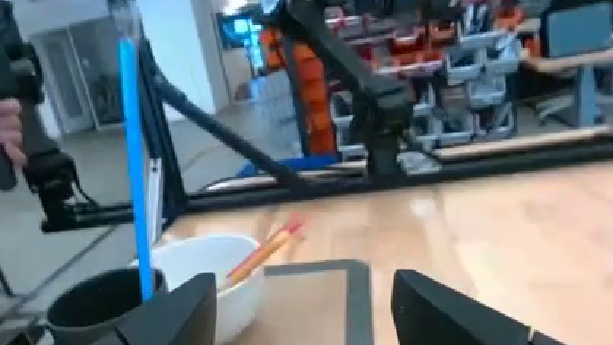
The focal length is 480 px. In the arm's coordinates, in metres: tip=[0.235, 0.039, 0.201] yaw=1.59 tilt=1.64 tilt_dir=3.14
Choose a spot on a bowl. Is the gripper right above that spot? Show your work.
Bowl: at (207, 255)
Where the gripper would land: below the image
Error right in the image ~ -0.091 m
Error up in the image ~ 0.381 m
Image right, in the arm's axes = (cos(yaw), sin(yaw)) = (cos(1.59), sin(1.59)) = (-0.019, 1.000)
Image up, in the arm's axes = (-sin(yaw), cos(yaw)) = (-1.000, -0.019)
Move = error right * image right + error up * image up = -0.091 * (-0.019, 1.000) + 0.381 * (-1.000, -0.019) = (-0.379, -0.098) m
New position = tip + move = (0.235, 0.039) + (-0.379, -0.098) = (-0.144, -0.059) m
Length of the move = sqrt((-0.379)**2 + (-0.098)**2) = 0.391 m
Lined up (within 0.02 m)? 0.391 >= 0.02, so no
